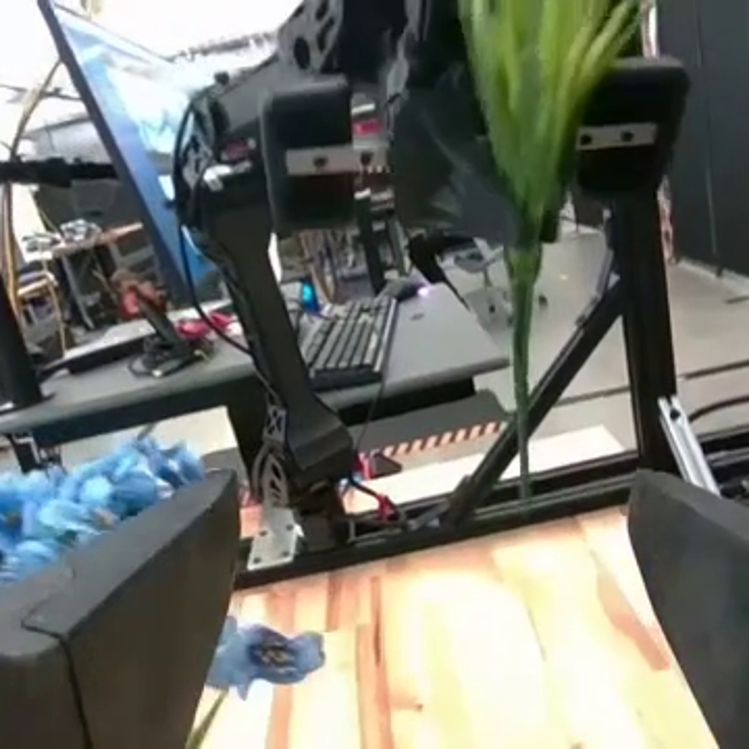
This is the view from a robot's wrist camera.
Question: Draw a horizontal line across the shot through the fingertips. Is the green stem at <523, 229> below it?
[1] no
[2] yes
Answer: 1

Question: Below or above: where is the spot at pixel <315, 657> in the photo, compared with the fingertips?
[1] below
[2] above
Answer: 1

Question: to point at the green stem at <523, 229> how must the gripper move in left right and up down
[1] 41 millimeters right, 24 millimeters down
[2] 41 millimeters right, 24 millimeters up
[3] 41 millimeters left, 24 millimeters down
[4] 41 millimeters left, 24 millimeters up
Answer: 2

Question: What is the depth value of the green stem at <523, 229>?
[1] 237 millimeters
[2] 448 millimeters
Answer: 1

